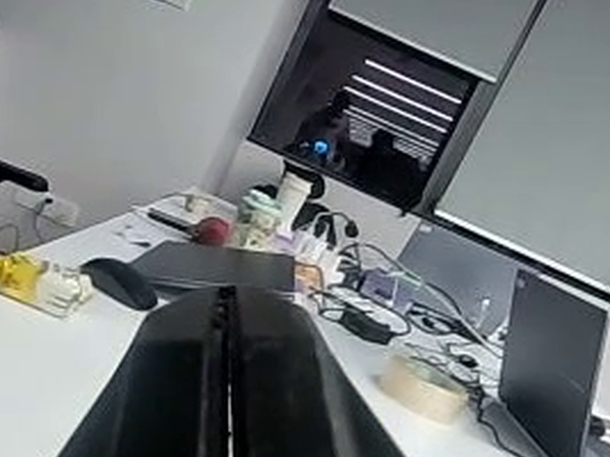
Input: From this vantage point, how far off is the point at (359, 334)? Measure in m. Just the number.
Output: 1.20
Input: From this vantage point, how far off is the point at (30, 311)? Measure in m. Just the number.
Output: 0.62
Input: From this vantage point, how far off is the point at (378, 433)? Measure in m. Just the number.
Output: 0.07
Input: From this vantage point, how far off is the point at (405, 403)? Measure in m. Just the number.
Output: 0.92
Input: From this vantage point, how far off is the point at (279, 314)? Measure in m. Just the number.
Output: 0.08
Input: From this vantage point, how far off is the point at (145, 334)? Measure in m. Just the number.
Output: 0.08
